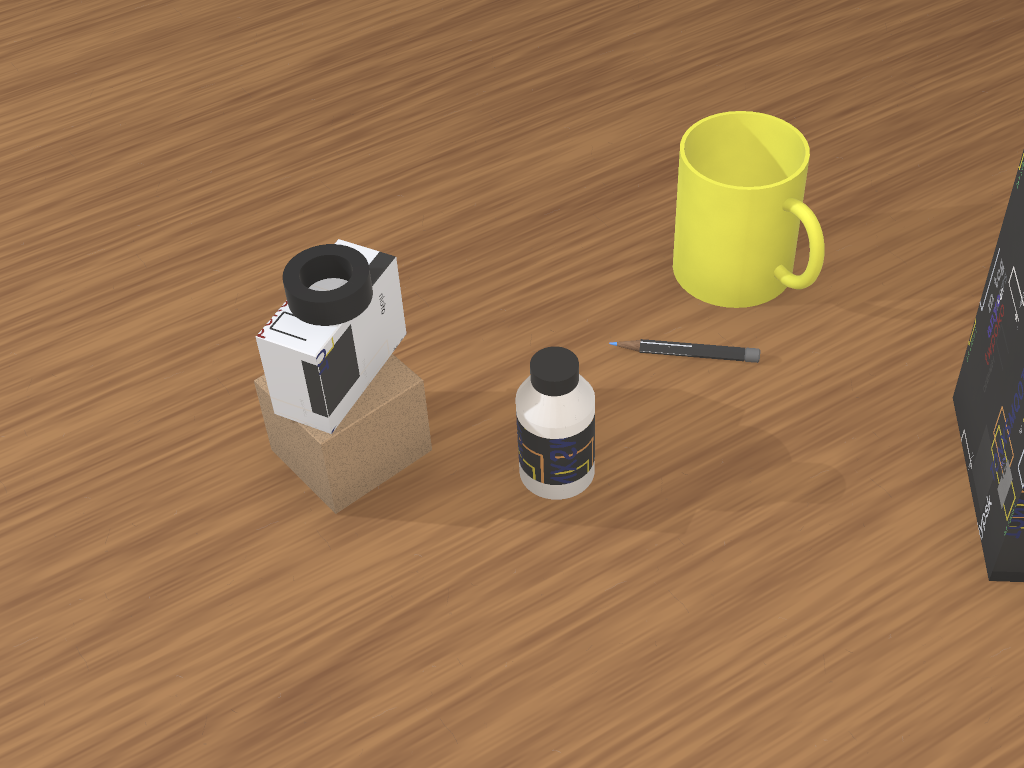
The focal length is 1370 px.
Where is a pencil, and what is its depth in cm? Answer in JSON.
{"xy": [692, 350], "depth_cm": 97.0}
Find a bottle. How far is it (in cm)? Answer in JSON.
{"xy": [556, 426], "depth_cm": 84.3}
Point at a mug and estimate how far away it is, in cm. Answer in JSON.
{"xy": [743, 224], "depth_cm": 95.2}
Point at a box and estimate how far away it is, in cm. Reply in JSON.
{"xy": [334, 354], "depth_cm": 81.7}
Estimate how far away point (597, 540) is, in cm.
87.0
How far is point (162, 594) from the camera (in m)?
0.855
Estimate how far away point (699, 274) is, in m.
1.001
